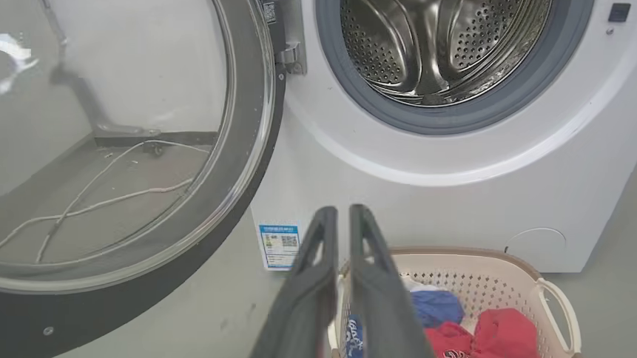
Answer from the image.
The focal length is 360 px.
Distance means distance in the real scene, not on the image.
A straight line from point column 216, row 327 to point column 504, row 302 would be 494 millimetres long.
As the crow flies, point column 447, row 296 to point column 573, row 9 is 436 millimetres.
Along the camera's viewing axis, point column 504, row 302 is 538 millimetres out.
As for point column 447, row 296 and point column 550, row 337, the farther away is point column 447, row 296.
